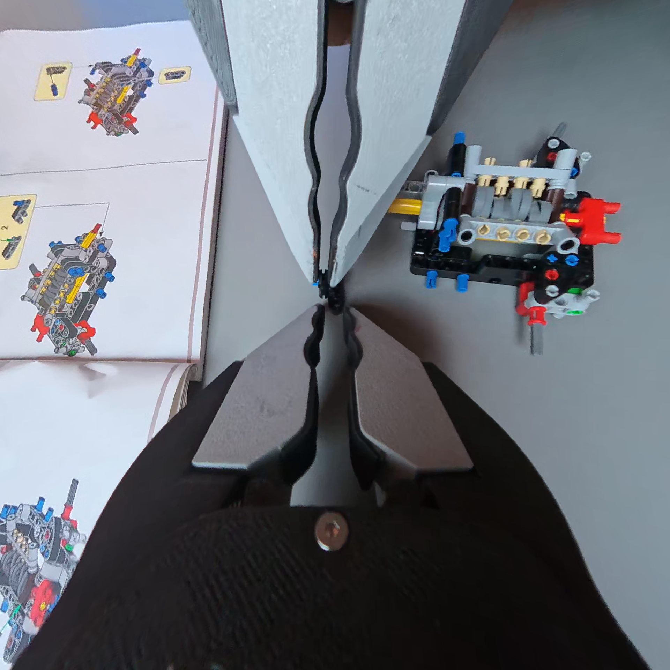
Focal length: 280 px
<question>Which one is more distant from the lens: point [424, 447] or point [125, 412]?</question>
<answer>point [125, 412]</answer>
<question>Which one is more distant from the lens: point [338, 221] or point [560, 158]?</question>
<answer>point [560, 158]</answer>
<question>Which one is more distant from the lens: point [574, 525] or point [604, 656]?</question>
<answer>point [574, 525]</answer>
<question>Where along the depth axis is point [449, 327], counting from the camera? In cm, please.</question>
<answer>14.8</answer>
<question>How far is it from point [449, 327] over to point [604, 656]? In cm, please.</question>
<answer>12.2</answer>
